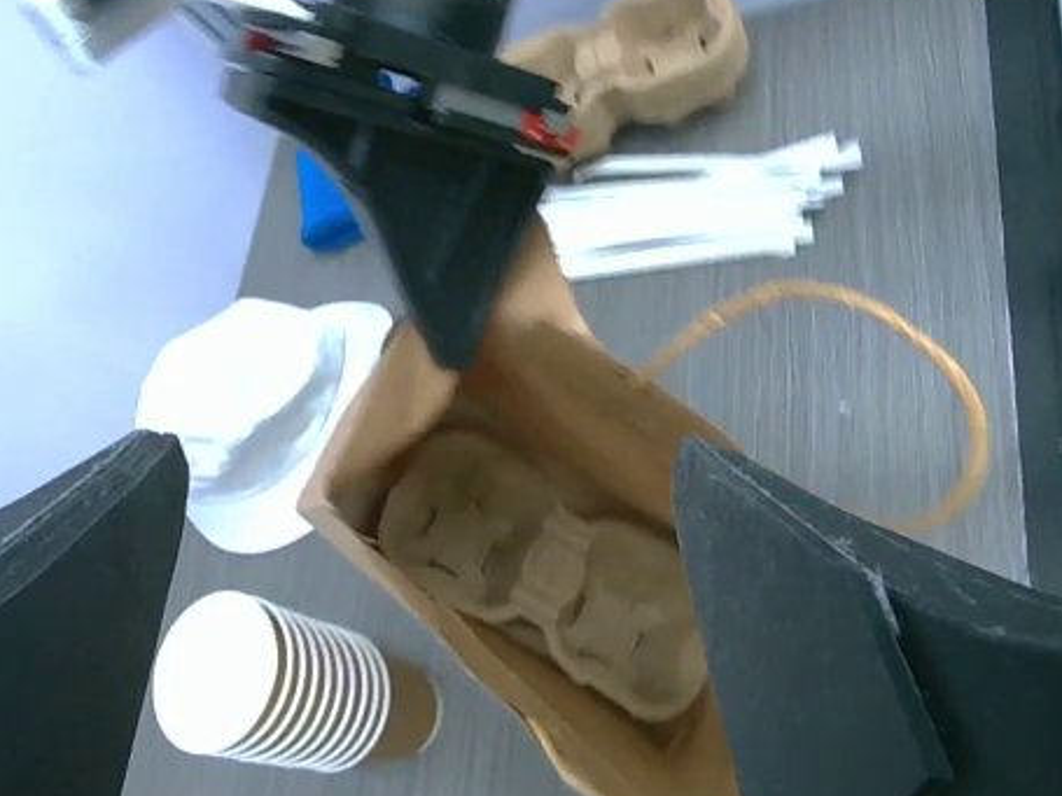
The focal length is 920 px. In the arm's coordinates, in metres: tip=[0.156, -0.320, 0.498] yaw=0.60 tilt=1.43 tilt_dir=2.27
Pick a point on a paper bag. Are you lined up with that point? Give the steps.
Paper bag: pixel (547, 386)
Spot straight below the gripper: (902, 744)
Gap right in the image ≈ -0.059 m
Gap up in the image ≈ 0.106 m
Image right, in the arm's axes = (cos(yaw), sin(yaw)) = (cos(0.60), sin(0.60)) = (0.825, 0.565)
Image up, in the arm's axes = (-sin(yaw), cos(yaw)) = (-0.565, 0.825)
Move = gap right × image right + gap up × image up = -0.059 × (0.825, 0.565) + 0.106 × (-0.565, 0.825) = (-0.109, 0.054) m
Goal = tip + move = (0.156, -0.320) + (-0.109, 0.054) = (0.047, -0.266) m
Length of the move = √((-0.109)² + 0.054²) = 0.122 m
Lined up (within 0.02 m)? 0.122 ≥ 0.02, so no
